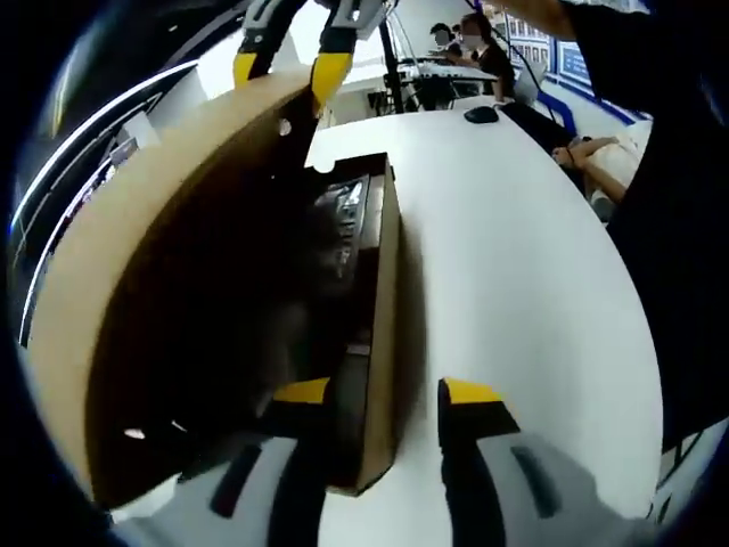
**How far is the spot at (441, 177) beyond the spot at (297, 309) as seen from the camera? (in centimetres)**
about 17.9 centimeters

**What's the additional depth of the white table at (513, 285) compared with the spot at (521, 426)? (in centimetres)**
about 8.2 centimeters

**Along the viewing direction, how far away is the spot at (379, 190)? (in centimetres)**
about 24.1 centimeters

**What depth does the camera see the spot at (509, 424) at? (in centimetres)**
about 6.7 centimeters

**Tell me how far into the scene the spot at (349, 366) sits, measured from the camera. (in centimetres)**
about 16.7 centimeters

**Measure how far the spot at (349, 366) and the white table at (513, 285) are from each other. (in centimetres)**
about 18.5 centimeters

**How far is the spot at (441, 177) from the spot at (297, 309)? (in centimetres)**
about 30.7 centimeters

